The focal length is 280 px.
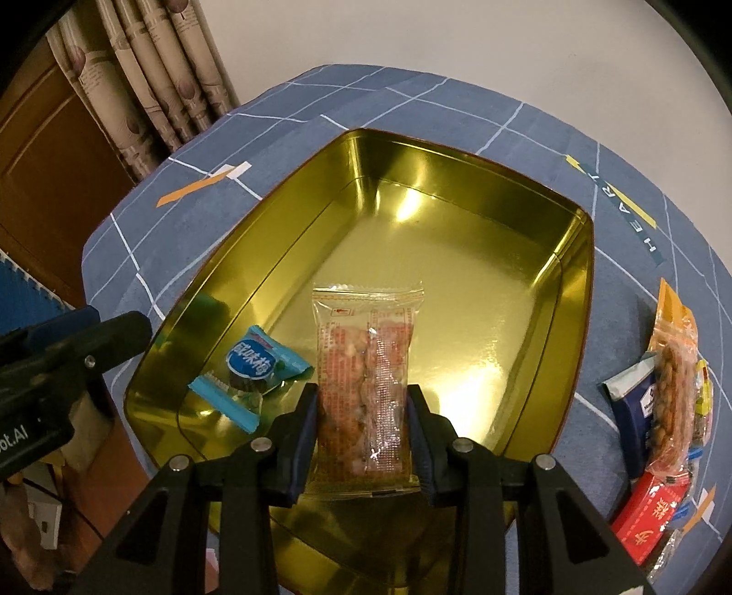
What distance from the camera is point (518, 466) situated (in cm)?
6.8

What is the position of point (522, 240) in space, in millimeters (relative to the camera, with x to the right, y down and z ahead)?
(114, -54, 170)

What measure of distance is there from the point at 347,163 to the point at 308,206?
4.7 centimetres

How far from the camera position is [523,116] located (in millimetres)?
253

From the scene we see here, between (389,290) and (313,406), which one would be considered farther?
(389,290)

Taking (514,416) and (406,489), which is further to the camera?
(514,416)

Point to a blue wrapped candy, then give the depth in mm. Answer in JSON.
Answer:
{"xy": [249, 366], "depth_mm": 128}

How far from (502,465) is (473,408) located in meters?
0.066

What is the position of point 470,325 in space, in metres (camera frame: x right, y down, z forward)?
(0.062, 0.005, 0.152)

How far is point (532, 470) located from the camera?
62 millimetres

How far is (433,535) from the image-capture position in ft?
0.348

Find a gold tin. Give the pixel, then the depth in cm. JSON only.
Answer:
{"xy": [567, 311], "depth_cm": 12.1}

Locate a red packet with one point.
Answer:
[650,522]

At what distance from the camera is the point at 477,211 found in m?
0.179

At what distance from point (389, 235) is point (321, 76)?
0.423 m

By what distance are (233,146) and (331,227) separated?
0.732ft

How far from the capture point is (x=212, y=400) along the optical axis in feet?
0.404

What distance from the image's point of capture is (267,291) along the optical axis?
0.174 metres

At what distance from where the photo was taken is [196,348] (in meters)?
0.142

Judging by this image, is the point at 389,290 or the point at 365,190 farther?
the point at 365,190
